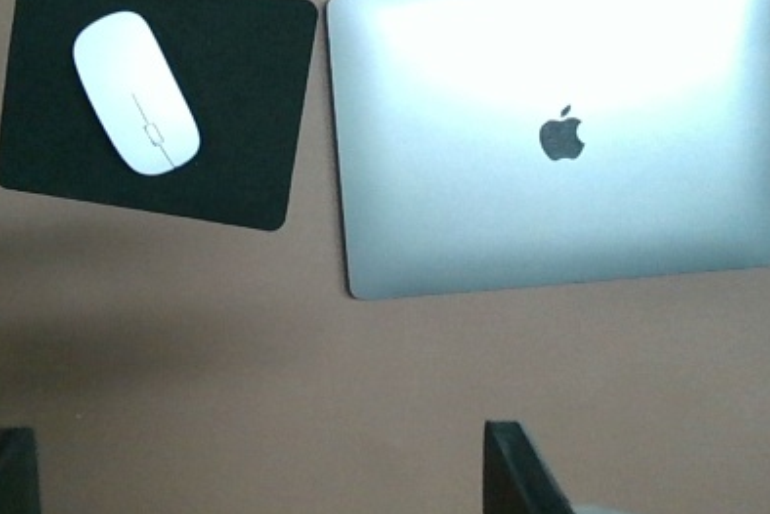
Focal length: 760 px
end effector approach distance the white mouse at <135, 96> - 13.6 inches.
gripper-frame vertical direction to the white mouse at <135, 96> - Up.
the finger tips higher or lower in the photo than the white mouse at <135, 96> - Lower.
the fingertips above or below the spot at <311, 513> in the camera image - Above.
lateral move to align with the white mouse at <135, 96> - Left 4.2 inches.
